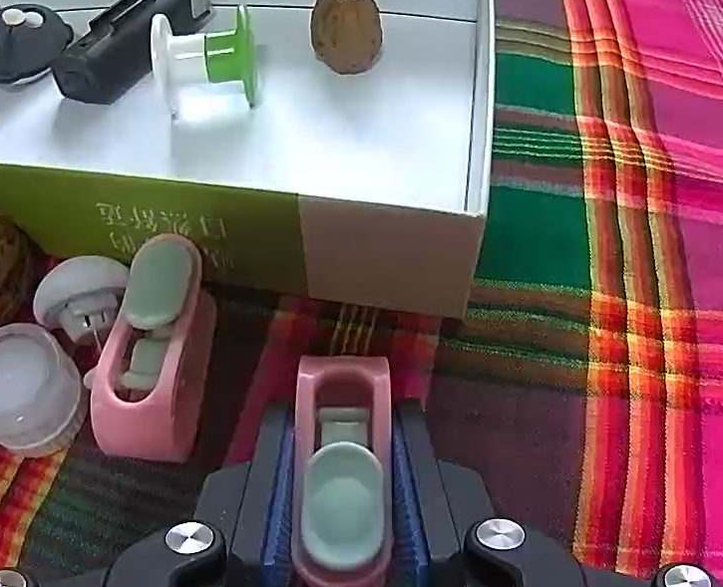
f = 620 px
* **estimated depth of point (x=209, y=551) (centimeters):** 7.5
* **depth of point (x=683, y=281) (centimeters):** 15.2
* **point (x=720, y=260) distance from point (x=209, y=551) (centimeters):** 15.4
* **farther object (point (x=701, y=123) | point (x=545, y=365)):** point (x=701, y=123)
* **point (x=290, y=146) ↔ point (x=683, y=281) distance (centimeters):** 12.1
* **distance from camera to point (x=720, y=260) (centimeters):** 15.6
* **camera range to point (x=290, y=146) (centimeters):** 18.2
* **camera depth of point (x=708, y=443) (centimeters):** 12.4
